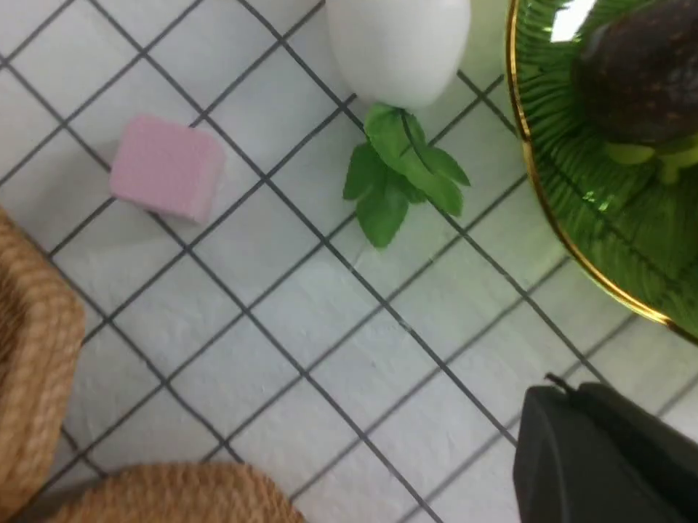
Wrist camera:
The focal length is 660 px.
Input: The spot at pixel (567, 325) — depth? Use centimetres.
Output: I'd estimate 29.6 cm.
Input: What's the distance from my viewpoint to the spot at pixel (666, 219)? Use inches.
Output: About 11.2 in.
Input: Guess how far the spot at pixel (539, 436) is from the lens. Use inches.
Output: Looks like 4.1 in.
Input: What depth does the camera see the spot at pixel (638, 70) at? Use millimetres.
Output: I'd say 240 mm.
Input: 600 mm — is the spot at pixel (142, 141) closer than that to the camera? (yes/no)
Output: yes
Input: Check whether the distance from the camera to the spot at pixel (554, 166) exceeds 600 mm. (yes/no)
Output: no
